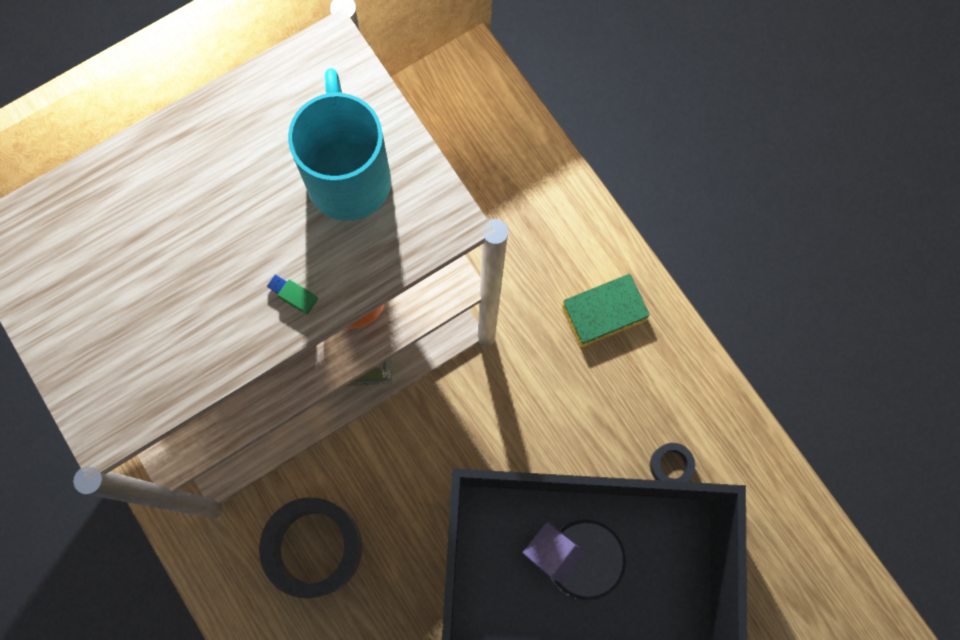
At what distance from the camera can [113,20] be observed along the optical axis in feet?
6.88

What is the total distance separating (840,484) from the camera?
1.88 meters

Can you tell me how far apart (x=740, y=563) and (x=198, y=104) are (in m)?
0.67

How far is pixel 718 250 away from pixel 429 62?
928 mm

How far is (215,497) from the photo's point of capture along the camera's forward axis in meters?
1.11

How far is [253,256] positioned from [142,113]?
31.1 cm

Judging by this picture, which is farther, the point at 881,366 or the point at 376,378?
the point at 881,366

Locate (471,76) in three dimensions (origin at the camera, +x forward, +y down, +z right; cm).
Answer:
(125.7, -30.6, -1.1)

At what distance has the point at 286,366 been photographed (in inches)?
37.90

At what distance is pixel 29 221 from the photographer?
2.625ft

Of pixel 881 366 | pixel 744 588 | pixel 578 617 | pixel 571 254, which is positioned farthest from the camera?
pixel 881 366

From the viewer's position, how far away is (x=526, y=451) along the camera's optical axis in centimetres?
114.4

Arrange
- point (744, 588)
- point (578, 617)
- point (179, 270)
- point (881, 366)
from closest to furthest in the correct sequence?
point (179, 270), point (744, 588), point (578, 617), point (881, 366)

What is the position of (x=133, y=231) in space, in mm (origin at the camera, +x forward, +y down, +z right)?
(799, -71, -277)

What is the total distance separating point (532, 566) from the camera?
111.1 centimetres

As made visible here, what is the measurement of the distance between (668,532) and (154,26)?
751mm

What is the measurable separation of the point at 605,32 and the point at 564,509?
128.8 centimetres

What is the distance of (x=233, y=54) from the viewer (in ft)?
3.33

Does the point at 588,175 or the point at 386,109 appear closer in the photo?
the point at 386,109

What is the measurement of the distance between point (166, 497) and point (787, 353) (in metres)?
1.36

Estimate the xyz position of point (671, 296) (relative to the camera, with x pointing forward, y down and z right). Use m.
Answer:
(1.191, -0.028, 0.228)

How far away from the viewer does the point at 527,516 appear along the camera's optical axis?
3.687 ft
